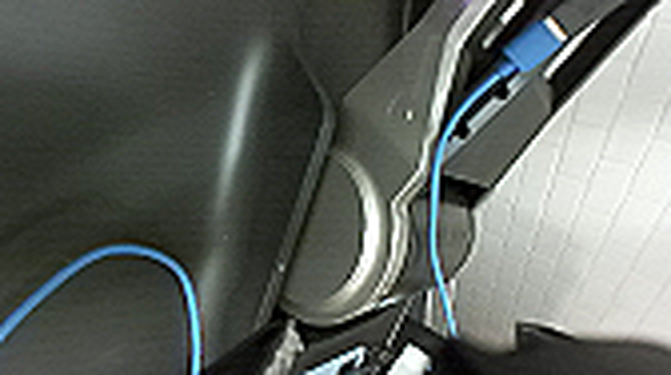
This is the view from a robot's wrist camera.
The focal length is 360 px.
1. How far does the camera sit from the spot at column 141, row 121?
approximately 18 cm
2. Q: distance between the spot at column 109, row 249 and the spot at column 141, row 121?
approximately 6 cm
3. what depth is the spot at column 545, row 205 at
approximately 101 cm
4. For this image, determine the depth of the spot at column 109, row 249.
approximately 17 cm
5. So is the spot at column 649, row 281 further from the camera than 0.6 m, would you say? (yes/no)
yes
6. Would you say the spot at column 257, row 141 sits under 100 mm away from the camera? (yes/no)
no
